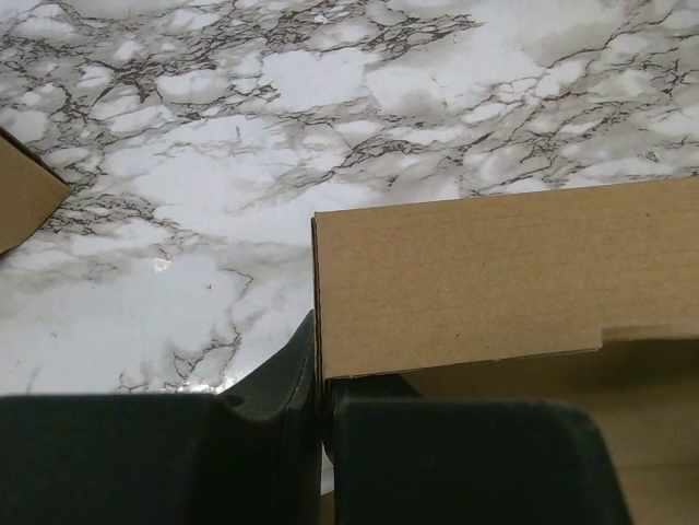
closest between pixel (352, 318) and pixel (389, 16) - pixel (352, 318)
closest between pixel (433, 300) and pixel (125, 477) - pixel (125, 477)
closest between pixel (433, 199) and pixel (452, 474) - pixel (452, 474)
pixel (182, 177) depth from viewpoint - 216 mm
true distance pixel (352, 318) to pixel (389, 16) - 221 mm
real distance pixel (182, 177) to pixel (433, 300) - 171 mm
